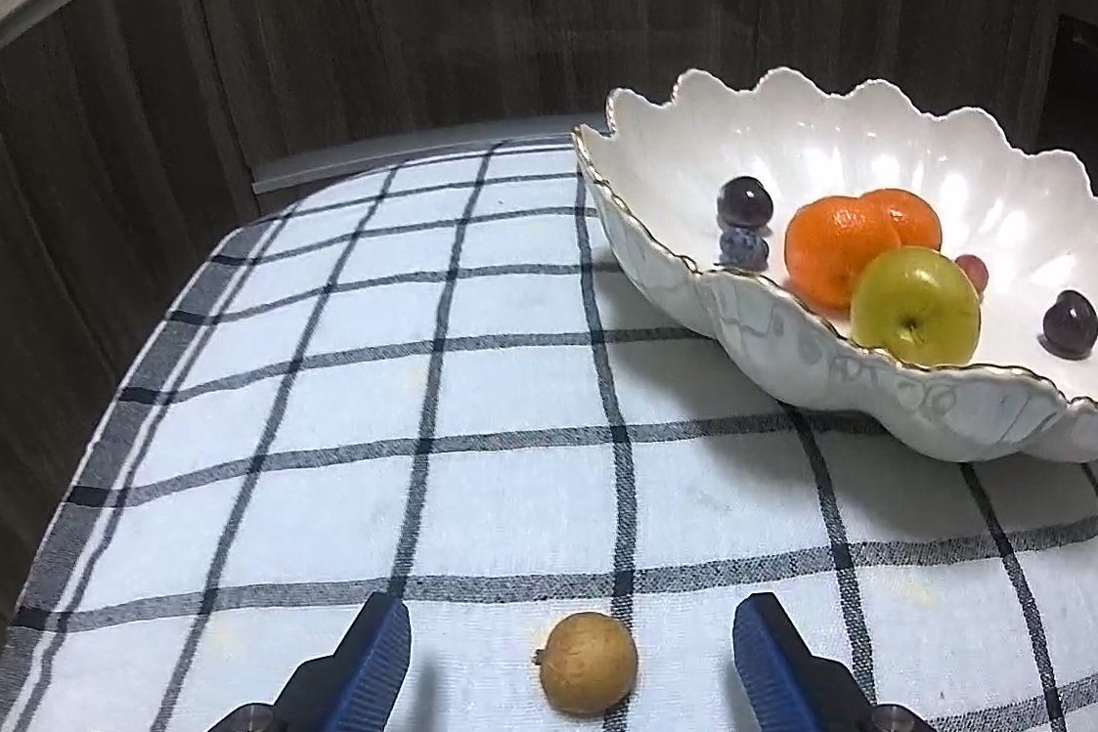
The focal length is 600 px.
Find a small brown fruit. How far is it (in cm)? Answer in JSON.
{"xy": [586, 664], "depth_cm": 12.2}
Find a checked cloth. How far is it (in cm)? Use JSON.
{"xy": [481, 419], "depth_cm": 19.8}
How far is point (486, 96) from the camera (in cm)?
56.5
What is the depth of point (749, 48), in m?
0.525
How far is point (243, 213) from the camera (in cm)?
62.9
